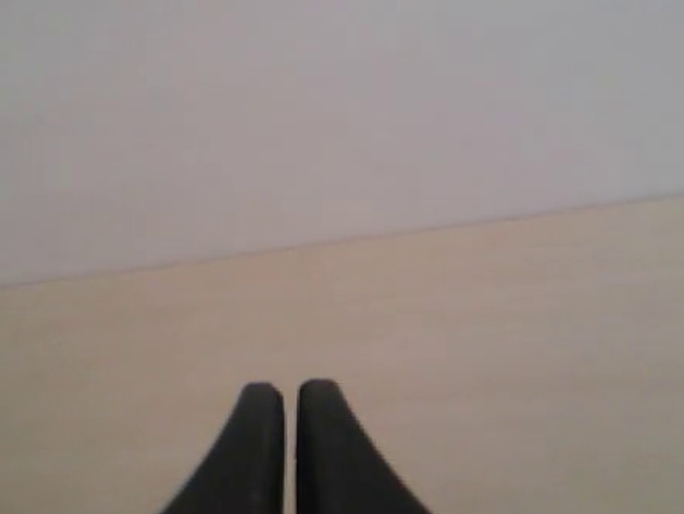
### Along the viewing direction, how far away is the surface at [553, 267]?
60.6 cm

### Along the viewing direction, how far away is the surface at [380, 381]?
51.2 cm

### Along the viewing direction, how far away is the surface at [349, 71]?
64.8 cm

### Along the viewing direction, how far away is the surface at [8, 328]?
68.9 cm

### Along the viewing direction, how far away is the surface at [634, 257]?
59.8 cm

### Along the viewing direction, how far away is the surface at [75, 435]?
51.8 cm

### How far is the surface at [8, 328] away from the surface at [553, 267]?
47.6 cm

